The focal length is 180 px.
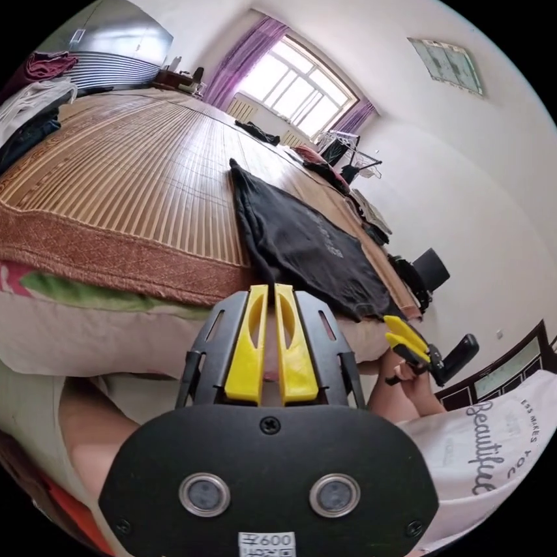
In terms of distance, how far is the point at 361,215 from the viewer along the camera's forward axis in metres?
1.066

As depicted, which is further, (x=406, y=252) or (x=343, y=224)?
(x=406, y=252)

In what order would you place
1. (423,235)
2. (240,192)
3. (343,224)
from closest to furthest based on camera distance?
1. (240,192)
2. (343,224)
3. (423,235)

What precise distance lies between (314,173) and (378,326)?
1213 millimetres

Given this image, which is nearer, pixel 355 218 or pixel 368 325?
pixel 368 325

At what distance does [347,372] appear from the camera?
0.069 m

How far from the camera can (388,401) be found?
0.400 meters

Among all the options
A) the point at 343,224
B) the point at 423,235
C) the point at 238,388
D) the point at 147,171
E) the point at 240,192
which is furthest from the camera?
the point at 423,235

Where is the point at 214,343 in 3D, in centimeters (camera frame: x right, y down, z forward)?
(-2.9, 2.9, 7.7)

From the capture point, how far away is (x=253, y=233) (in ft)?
0.929

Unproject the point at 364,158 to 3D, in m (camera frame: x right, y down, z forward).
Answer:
(1.604, -2.219, 2.794)

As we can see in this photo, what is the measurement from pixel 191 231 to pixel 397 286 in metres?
0.914

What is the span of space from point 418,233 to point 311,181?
2623mm

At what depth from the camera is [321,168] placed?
129.6cm

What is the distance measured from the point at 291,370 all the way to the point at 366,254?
2.576 ft

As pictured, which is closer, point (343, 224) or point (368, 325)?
point (368, 325)

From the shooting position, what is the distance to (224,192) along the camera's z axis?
1.053ft

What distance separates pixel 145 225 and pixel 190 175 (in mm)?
173

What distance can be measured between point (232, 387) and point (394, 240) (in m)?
3.528

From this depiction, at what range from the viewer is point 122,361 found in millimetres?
144

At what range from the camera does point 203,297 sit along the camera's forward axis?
0.572 feet

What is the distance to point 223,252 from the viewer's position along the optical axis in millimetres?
230

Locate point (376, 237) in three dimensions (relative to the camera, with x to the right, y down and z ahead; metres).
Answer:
(0.675, -0.282, 1.153)
